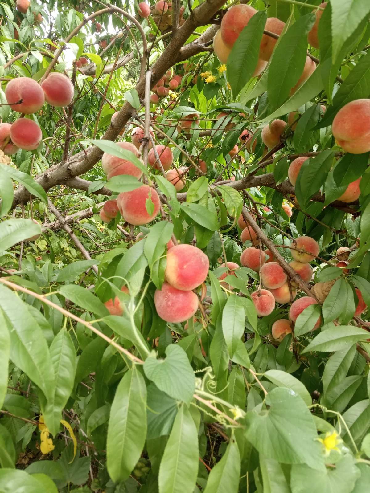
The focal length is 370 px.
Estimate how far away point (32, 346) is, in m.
0.38
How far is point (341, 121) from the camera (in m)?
0.61
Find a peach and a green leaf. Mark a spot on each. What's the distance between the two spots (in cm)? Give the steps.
Peach: at (186, 266), depth ≈ 52.1 cm
Green leaf: at (126, 425), depth ≈ 38.1 cm
Difference across the image ≈ 16.9 cm
Depth difference = 52.1 − 38.1 = 14.0 cm
Distance = √(difference across the image² + depth difference²) = √(16.9² + 14.0²) = 21.9 cm
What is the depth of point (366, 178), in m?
0.66
